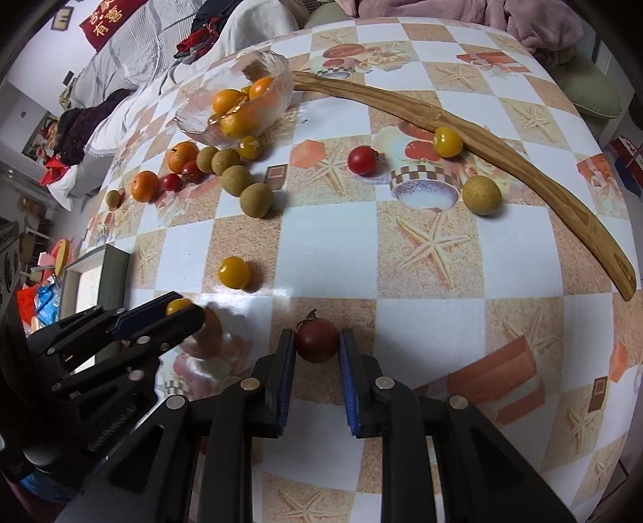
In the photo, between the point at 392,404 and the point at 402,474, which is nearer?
the point at 402,474

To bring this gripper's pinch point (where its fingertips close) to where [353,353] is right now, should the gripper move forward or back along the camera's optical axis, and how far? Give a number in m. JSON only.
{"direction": "back", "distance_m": 0.035}

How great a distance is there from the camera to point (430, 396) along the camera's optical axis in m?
0.116

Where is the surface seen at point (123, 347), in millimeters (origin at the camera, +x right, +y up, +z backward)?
(-211, -80, -202)

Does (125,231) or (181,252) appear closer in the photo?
(181,252)

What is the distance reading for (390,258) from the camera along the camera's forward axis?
143 mm

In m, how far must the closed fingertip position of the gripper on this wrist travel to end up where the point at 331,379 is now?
0.027

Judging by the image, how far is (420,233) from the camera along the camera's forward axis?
0.460 feet

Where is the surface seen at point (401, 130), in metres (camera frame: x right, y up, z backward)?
(0.068, 0.113, -0.162)

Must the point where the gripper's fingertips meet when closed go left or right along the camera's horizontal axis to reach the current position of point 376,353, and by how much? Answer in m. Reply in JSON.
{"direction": "right", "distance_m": 0.034}

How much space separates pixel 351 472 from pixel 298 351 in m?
0.090

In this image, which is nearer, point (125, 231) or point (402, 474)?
point (402, 474)

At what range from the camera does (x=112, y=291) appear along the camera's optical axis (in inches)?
7.94

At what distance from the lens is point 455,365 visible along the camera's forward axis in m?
0.116

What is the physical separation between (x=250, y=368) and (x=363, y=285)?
91 mm

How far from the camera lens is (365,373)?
83 millimetres

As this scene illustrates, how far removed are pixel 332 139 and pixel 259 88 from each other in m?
0.096

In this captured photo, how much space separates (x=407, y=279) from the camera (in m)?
0.137

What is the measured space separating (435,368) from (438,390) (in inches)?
0.54

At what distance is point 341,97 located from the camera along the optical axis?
0.188 meters

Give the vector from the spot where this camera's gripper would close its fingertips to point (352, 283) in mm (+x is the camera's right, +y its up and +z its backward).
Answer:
(21, 31, -17)

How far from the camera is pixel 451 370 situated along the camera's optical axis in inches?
4.57

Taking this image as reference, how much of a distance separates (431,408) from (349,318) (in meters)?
0.080

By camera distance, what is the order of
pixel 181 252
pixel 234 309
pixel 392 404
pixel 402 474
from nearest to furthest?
pixel 402 474, pixel 392 404, pixel 234 309, pixel 181 252

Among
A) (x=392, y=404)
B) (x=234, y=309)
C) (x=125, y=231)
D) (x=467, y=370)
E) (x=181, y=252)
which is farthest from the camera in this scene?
(x=125, y=231)

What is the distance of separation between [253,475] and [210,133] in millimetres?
275

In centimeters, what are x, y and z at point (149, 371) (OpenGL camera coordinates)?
(-8.2, -4.7, -9.5)
